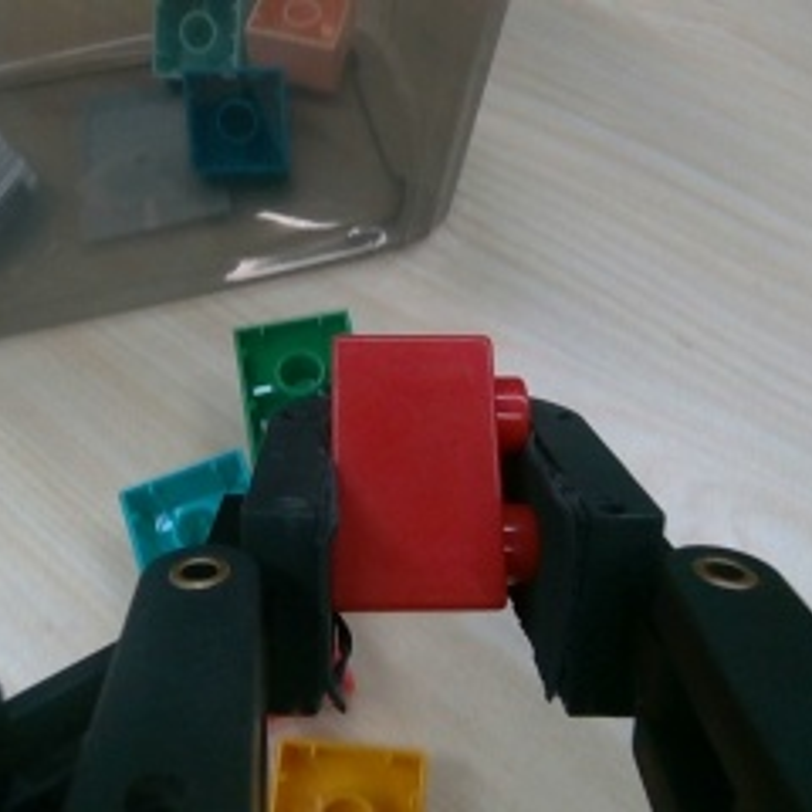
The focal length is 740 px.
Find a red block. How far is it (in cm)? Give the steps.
Location: (424, 407)
Endpoints: (429, 340), (429, 607)
Size in pixels = 607 - 340 = 267 px
Physical size ~ 3.3 cm
Distance from the camera = focal length * physical size / size in pixels = 740 * 3.3 / 267 = 9.1 cm
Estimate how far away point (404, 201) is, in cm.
22.4
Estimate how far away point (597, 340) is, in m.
0.225
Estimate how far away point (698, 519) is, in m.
0.199
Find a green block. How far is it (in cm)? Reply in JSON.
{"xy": [285, 346], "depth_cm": 20.1}
